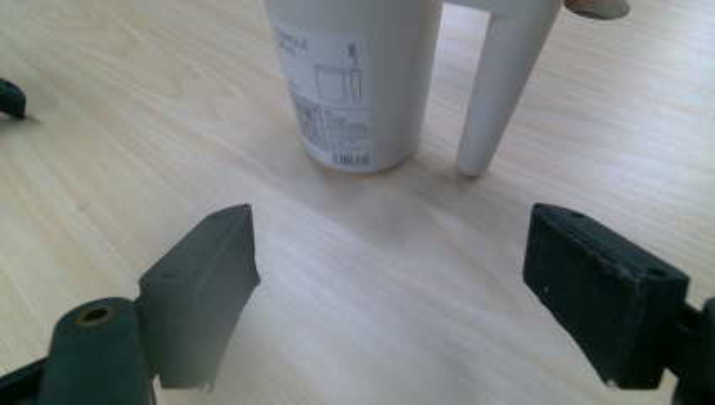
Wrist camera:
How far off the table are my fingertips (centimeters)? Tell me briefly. The tips are 6 centimetres up.
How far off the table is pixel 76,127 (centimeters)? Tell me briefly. Its height is 0 centimetres.
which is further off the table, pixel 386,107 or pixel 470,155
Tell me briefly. Pixel 386,107 is higher.
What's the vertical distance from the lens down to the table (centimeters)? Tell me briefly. It's 16 centimetres up.
